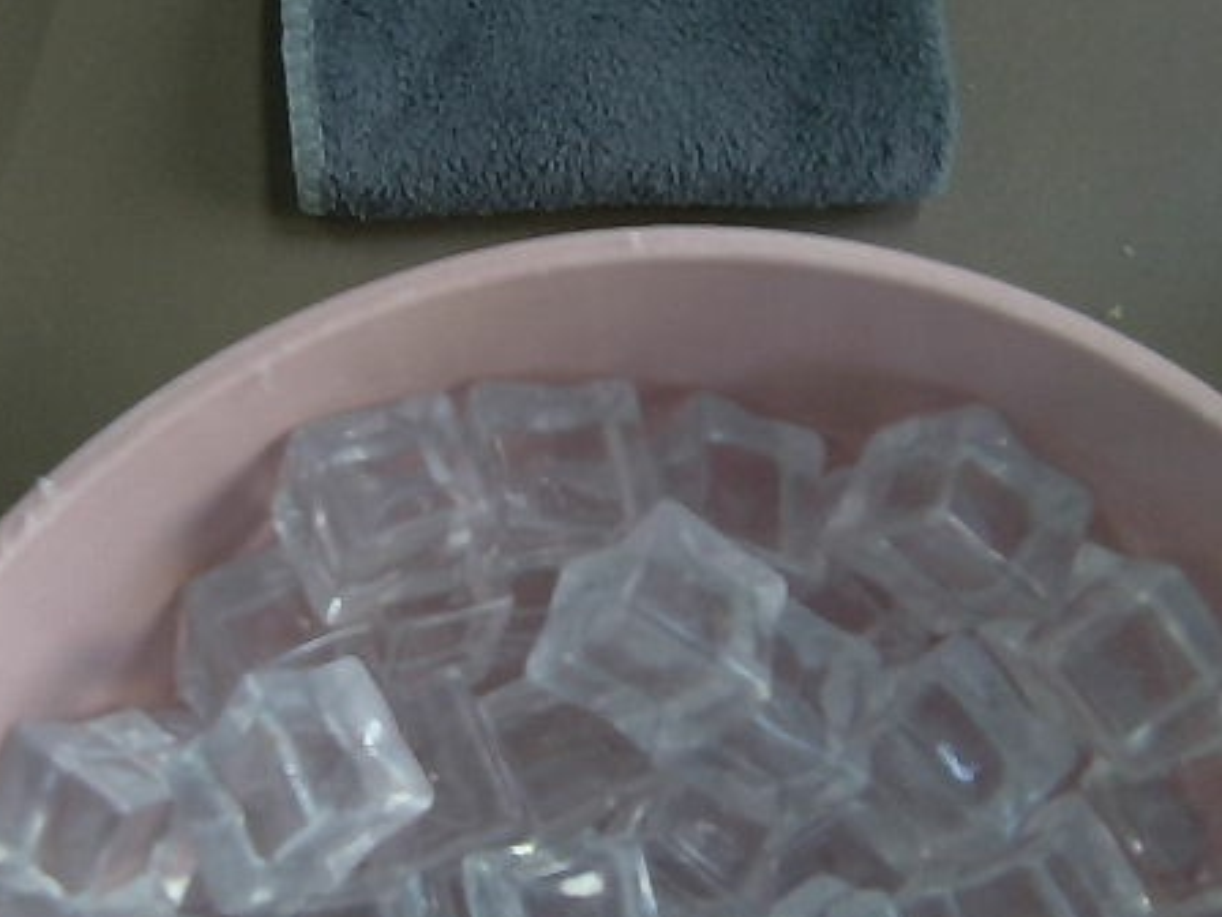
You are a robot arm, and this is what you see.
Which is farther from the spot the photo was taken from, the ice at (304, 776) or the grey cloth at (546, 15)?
The grey cloth is further away.
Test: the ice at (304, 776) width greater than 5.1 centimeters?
No.
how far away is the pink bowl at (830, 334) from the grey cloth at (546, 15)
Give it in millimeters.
Roughly 110 millimeters in a straight line.
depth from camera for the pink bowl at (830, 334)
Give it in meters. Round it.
Close to 0.15 meters.
